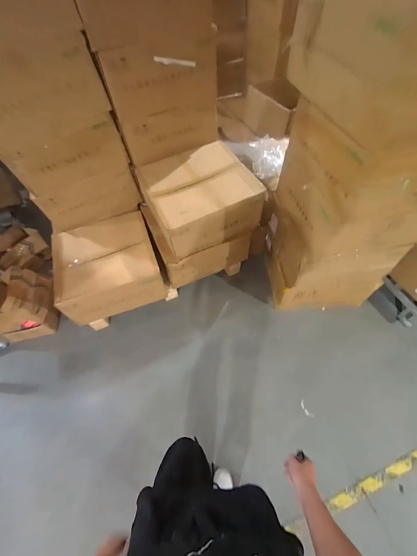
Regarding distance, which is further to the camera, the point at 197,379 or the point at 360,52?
the point at 197,379

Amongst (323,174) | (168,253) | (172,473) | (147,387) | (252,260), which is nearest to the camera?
(172,473)

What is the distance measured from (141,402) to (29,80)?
1.64 meters

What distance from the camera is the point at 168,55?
1.12m

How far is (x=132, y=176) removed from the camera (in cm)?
146.3

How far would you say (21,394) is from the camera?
1.47 meters

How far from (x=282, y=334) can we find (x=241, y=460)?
72.4 centimetres

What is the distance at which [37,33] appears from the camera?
2.887 ft

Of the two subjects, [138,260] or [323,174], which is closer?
[323,174]

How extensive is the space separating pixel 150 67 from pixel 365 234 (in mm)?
1237

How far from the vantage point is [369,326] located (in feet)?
5.17

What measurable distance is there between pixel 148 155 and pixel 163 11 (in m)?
0.58

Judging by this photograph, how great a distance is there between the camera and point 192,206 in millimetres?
1255

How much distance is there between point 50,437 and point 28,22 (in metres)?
1.91

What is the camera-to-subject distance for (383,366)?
4.986ft

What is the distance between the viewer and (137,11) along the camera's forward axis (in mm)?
972

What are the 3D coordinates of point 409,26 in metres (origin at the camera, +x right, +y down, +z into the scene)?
(0.439, -0.549, 0.542)

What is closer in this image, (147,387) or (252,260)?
(147,387)

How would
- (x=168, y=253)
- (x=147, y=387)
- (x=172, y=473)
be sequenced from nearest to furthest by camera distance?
1. (x=172, y=473)
2. (x=168, y=253)
3. (x=147, y=387)

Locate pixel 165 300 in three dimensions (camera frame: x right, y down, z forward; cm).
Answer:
(-28.7, 15.2, 166.5)

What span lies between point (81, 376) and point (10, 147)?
1.28 metres

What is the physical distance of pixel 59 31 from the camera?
897mm

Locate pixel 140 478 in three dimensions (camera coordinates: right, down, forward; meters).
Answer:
(-0.359, 1.063, 1.316)
